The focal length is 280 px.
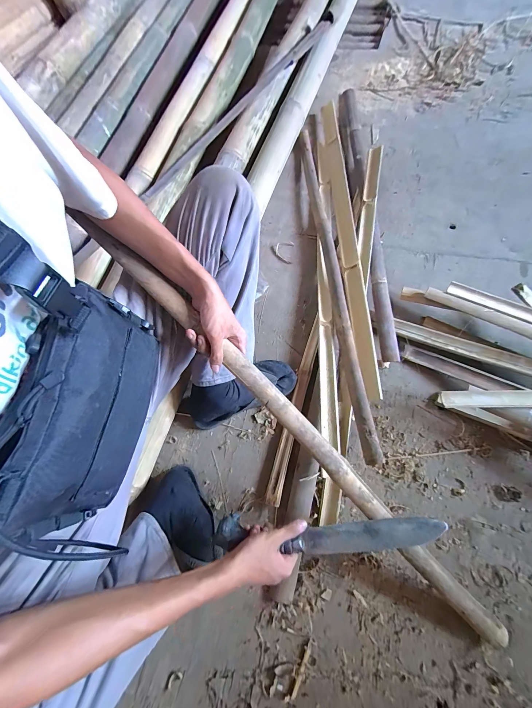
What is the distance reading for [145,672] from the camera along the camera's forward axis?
49.6 centimetres

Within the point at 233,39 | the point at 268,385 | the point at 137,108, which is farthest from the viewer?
the point at 233,39

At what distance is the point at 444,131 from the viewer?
0.880m

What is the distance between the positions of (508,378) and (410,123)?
0.877m

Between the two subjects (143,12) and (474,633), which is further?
(143,12)

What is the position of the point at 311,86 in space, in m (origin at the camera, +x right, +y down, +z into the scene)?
(0.148, -0.868, 0.901)

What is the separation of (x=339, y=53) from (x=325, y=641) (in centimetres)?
184.9

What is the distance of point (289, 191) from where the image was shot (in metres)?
0.862

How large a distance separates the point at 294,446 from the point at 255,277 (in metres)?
0.356

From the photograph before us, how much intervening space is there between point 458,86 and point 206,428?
1390 millimetres

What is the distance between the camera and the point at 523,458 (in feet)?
1.888

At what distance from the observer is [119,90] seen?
100.9cm

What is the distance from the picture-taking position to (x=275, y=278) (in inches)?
29.29

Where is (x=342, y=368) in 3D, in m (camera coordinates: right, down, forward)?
(0.173, 0.033, 0.628)

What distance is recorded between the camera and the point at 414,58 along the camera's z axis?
41.06 inches

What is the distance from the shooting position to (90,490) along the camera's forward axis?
296 millimetres

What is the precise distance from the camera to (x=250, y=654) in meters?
0.492

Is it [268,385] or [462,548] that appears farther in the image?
[462,548]

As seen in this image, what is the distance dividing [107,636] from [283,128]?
1.170m

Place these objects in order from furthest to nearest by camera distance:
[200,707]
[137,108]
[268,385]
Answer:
[137,108], [200,707], [268,385]

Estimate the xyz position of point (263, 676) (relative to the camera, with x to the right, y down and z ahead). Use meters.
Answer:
(-0.004, 0.558, 0.479)

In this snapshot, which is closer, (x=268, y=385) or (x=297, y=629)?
(x=268, y=385)

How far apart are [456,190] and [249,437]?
3.042 ft
